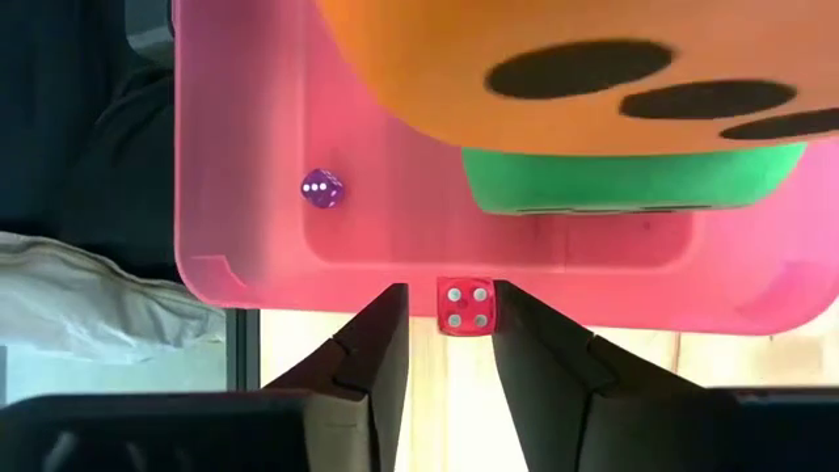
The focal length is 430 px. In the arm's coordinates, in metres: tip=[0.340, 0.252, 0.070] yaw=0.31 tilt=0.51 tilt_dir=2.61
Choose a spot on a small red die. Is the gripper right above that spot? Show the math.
Small red die: at (464, 294)
Going straight down, the gripper lands at: (458, 307)
Gap right in the picture ≈ 0.004 m
Gap up in the picture ≈ 0.005 m
Picture right, in the arm's axes = (cos(yaw), sin(yaw)) = (cos(0.31), sin(0.31)) = (0.952, 0.305)
Picture up, in the arm's axes = (-sin(yaw), cos(yaw)) = (-0.305, 0.952)
Move = gap right × picture right + gap up × picture up = 0.004 × (0.952, 0.305) + 0.005 × (-0.305, 0.952) = (0.002, 0.006) m
Target = tip + move = (0.340, 0.252) + (0.002, 0.006) = (0.342, 0.258) m
Length of the move = √(0.002² + 0.006²) = 0.006 m
Lined up (within 0.02 m)? 0.006 < 0.02, so yes
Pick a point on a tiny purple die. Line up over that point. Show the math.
Tiny purple die: at (321, 188)
Going straight down, the gripper lands at: (458, 307)
Gap right in the picture ≈ -0.077 m
Gap up in the picture ≈ 0.039 m
Picture right, in the arm's axes = (cos(yaw), sin(yaw)) = (cos(0.31), sin(0.31)) = (0.952, 0.305)
Picture up, in the arm's axes = (-sin(yaw), cos(yaw)) = (-0.305, 0.952)
Move = gap right × picture right + gap up × picture up = -0.077 × (0.952, 0.305) + 0.039 × (-0.305, 0.952) = (-0.085, 0.014) m
Target = tip + move = (0.340, 0.252) + (-0.085, 0.014) = (0.255, 0.266) m
Length of the move = √((-0.085)² + 0.014²) = 0.086 m
Already lined up (within 0.02 m)? 0.086 ≥ 0.02, so no
